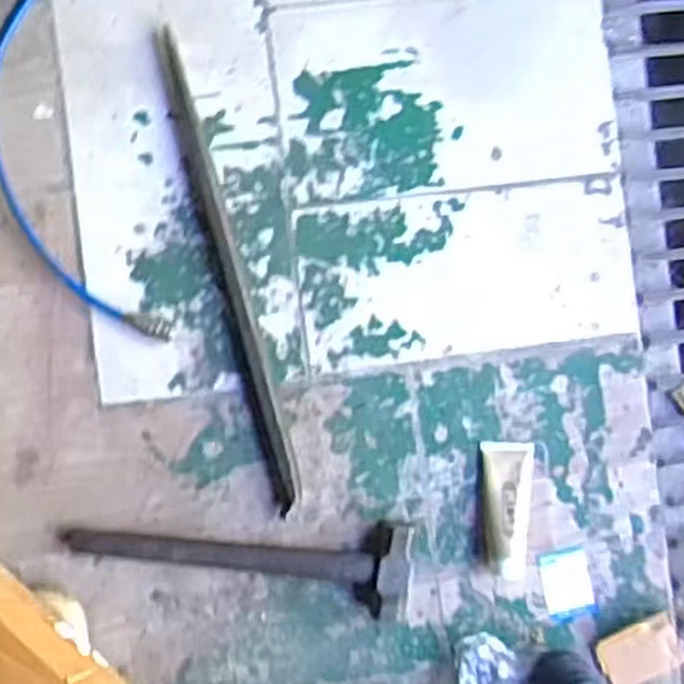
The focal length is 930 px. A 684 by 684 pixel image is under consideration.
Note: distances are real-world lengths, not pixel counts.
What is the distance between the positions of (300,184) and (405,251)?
0.481ft

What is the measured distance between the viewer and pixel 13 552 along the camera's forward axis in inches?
41.86

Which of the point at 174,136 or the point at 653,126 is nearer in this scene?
the point at 174,136

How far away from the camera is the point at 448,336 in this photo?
1.089 meters

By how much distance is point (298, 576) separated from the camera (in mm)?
1086

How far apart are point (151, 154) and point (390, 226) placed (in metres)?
0.288

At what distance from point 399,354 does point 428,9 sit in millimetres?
412

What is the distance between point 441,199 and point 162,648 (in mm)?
611

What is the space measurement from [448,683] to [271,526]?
27.0 centimetres

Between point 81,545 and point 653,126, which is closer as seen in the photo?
point 81,545

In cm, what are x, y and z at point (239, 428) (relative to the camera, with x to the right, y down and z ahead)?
(-11.8, 10.0, 108.1)

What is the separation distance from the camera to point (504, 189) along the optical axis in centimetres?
110.6

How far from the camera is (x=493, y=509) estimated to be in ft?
3.553

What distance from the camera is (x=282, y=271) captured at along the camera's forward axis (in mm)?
1076

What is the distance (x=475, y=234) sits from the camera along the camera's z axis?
109.9cm

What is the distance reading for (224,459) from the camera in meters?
1.081

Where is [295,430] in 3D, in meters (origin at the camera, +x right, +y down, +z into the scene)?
(-0.054, 0.101, 1.076)

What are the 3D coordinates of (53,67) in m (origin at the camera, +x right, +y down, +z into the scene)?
(-0.328, -0.313, 1.049)

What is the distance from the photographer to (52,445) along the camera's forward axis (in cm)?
106.2

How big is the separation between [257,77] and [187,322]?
296 mm
